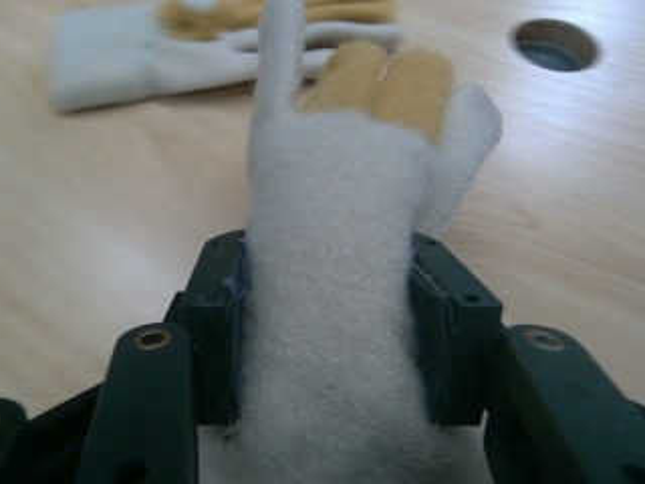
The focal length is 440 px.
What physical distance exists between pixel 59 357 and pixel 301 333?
4.90 inches

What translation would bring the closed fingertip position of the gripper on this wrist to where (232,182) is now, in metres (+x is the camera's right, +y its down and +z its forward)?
(-0.041, -0.035, 0.094)

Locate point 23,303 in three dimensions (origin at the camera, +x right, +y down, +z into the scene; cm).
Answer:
(-12.3, 2.5, 16.9)

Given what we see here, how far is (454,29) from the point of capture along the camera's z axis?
0.900 feet

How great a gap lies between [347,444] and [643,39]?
30.9cm

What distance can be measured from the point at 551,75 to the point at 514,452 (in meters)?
0.244

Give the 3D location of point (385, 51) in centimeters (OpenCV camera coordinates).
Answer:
(3.7, -11.3, 26.3)

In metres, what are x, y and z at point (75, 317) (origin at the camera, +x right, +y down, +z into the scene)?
(-0.100, 0.031, 0.168)

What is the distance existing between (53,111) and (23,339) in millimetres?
128

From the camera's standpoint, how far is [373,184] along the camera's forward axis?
9.8cm

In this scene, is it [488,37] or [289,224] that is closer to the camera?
[289,224]

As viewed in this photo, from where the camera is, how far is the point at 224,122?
0.226 meters

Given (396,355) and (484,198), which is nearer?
(396,355)

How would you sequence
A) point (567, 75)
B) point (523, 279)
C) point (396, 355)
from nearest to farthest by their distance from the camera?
point (396, 355) → point (523, 279) → point (567, 75)

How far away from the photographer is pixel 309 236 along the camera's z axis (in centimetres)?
9.1

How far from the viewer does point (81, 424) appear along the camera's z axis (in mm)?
61

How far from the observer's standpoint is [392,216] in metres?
0.096

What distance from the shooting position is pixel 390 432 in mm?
81

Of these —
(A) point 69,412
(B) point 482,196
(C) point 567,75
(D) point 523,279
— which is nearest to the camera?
(A) point 69,412

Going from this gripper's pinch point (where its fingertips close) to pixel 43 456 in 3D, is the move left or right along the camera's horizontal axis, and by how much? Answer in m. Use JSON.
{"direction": "left", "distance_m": 0.037}

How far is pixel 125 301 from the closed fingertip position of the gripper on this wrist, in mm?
101

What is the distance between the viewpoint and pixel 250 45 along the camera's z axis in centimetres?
23.5

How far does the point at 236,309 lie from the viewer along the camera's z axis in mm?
79

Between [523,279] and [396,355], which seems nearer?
[396,355]

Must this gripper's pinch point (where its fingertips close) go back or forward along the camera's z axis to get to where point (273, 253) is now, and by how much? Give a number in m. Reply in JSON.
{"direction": "back", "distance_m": 0.021}

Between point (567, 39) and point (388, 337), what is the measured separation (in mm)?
277
